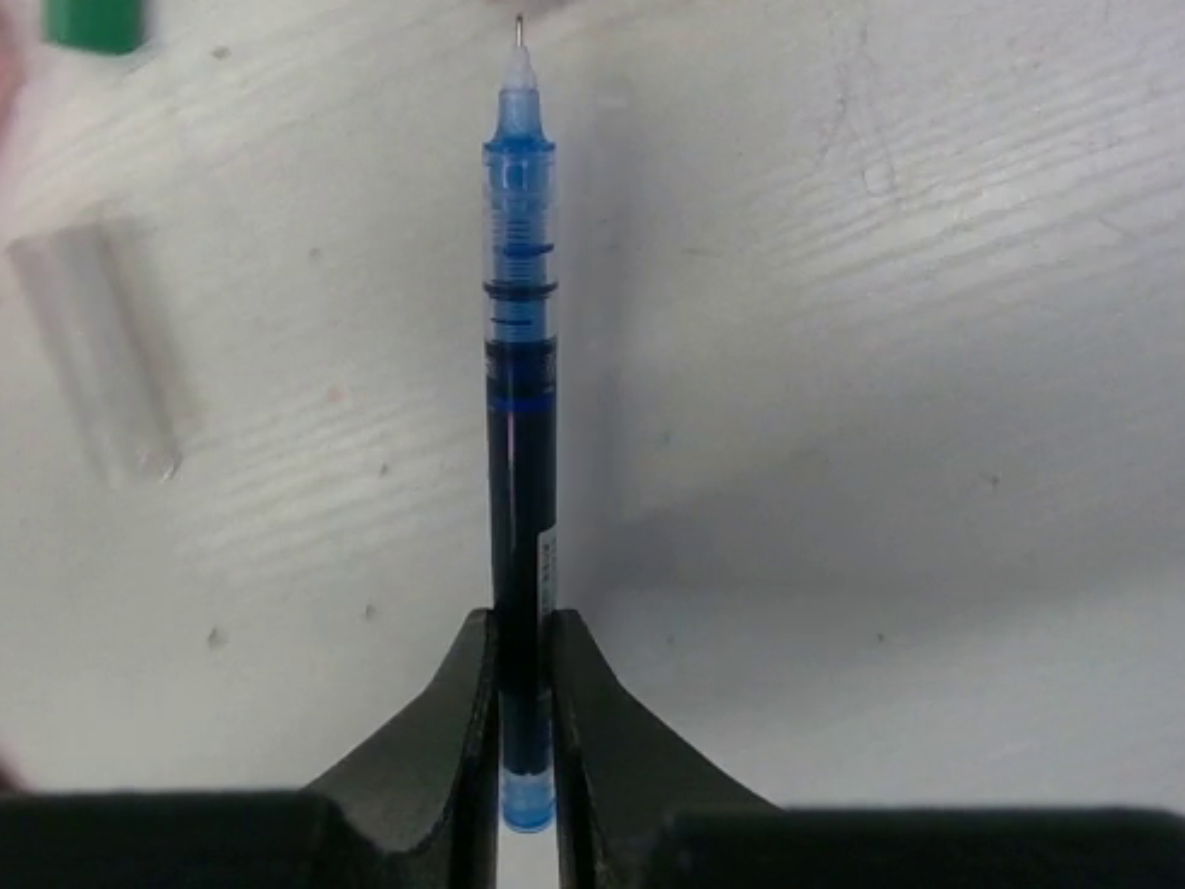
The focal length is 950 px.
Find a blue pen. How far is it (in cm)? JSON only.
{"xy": [516, 157], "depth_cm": 11.2}
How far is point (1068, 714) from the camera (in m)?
0.159
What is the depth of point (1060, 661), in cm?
15.5
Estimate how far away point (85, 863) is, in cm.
3.3
